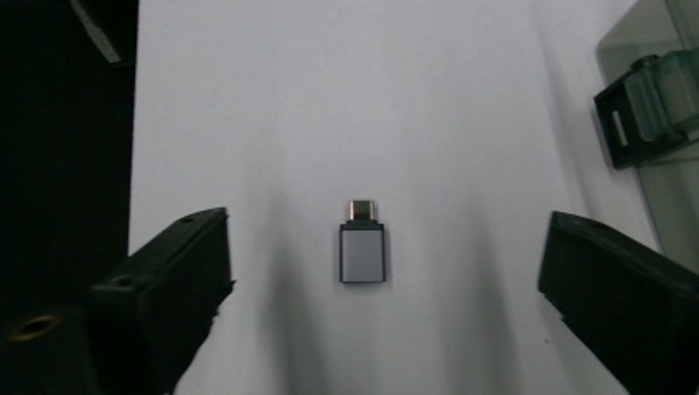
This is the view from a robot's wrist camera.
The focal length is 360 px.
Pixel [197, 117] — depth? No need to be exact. 5 in
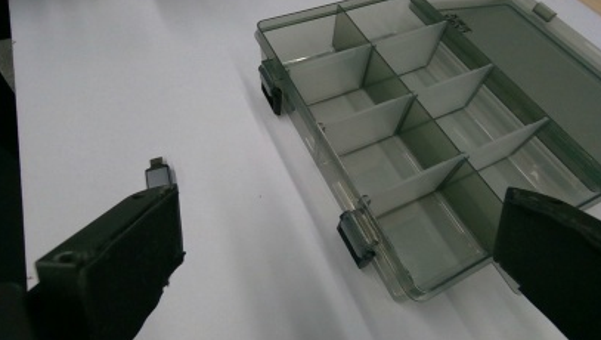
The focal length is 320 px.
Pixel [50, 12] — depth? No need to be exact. 11 in
